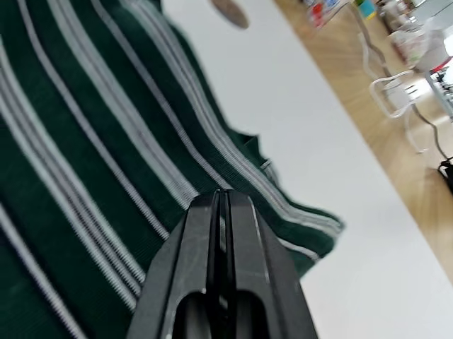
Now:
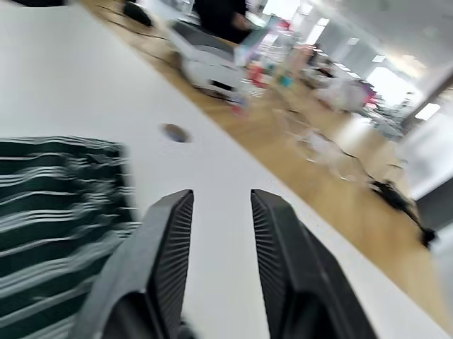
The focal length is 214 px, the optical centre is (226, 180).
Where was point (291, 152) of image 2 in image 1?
[369, 97]
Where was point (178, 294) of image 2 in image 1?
on the gripper
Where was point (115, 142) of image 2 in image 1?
out of view
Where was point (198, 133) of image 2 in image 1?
[261, 21]
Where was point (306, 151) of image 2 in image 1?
[384, 101]
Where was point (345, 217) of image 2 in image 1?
[419, 201]
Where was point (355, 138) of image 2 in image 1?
[425, 104]
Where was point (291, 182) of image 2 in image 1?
[368, 137]
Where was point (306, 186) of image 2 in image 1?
[384, 148]
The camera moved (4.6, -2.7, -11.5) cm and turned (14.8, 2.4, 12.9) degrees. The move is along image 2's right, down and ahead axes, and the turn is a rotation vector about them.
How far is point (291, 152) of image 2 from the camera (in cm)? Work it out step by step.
Same point in image 1: (369, 97)
Lens distortion: small
Without the rotation = (369, 97) rotated by (-14.8, -2.4, -12.9) degrees = (332, 132)
Disparity in x = 332 - 291 = 41 px
Pixels from centre = 332 - 226 = 106 px
Depth = (focal length * move right - pixels from centre * move ahead) / disparity = (214 * 4.6 - 106 * (-11.5)) / 41 = (984.4 - (-1219)) / 41 = 2203.4 / 41 = 53.7 cm
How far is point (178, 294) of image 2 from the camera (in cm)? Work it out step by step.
Same point in image 1: it moves with the camera, so can't triangulate
Estimated depth ≈ 6.9 cm
